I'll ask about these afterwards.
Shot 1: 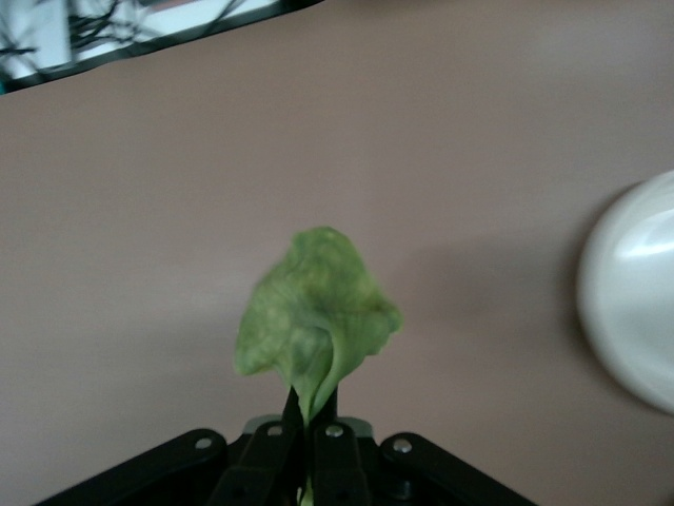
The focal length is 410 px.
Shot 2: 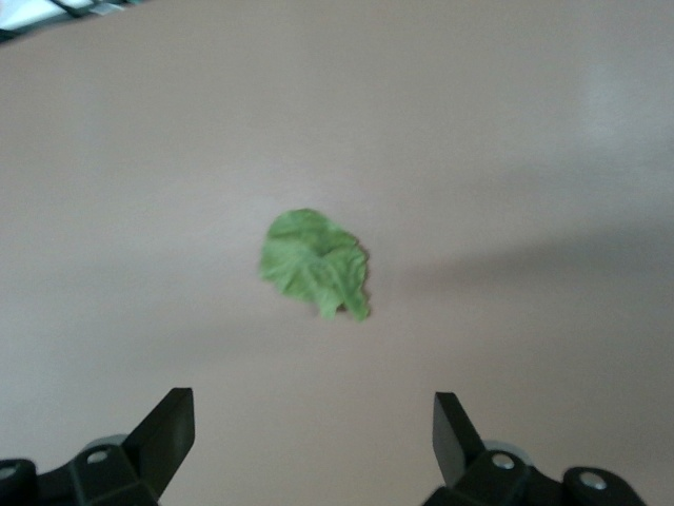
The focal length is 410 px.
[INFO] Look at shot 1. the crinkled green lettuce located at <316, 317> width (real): 6.9 centimetres
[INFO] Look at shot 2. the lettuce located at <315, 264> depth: 39.5 centimetres
